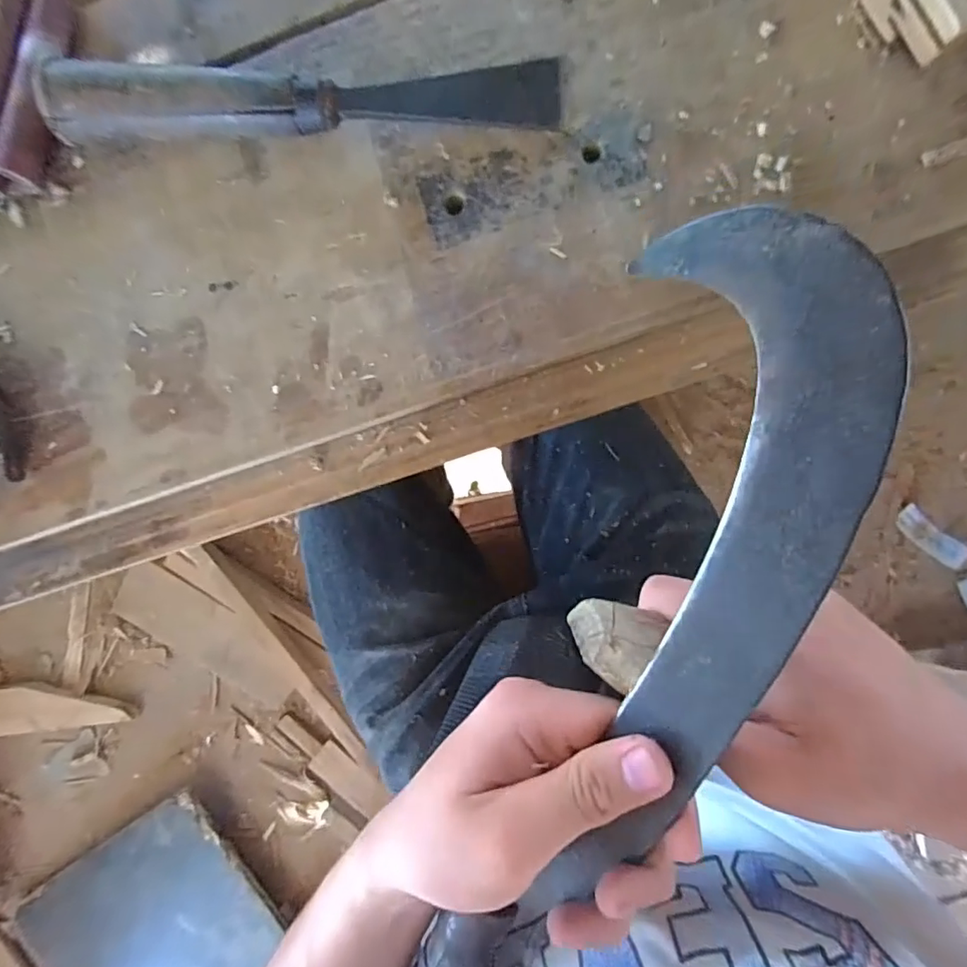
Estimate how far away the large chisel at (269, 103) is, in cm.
25.6
